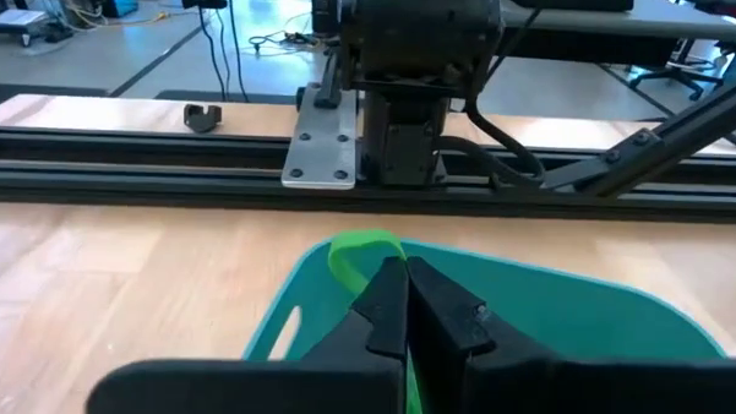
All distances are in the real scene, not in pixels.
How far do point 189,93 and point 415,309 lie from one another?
103.97 inches

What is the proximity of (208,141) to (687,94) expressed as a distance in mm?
3470

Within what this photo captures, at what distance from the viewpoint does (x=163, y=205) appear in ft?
0.899

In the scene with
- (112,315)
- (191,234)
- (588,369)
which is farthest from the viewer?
(191,234)

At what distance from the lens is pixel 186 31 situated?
3.465 meters

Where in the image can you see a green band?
(360,254)

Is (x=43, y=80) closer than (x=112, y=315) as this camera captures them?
No

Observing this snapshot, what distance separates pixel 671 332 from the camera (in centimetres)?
15.1

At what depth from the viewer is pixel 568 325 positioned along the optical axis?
163 mm

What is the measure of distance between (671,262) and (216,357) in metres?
0.283

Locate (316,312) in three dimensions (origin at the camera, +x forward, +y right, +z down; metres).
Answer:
(0.171, -0.022, 0.046)

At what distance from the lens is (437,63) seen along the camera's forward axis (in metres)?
0.222

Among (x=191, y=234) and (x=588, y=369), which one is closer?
(x=588, y=369)

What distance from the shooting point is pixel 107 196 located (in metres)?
0.272

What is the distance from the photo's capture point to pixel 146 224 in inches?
10.19

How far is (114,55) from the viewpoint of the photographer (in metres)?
2.868

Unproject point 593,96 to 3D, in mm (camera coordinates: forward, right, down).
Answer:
(2630, 1492, -734)

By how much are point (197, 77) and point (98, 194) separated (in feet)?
8.675
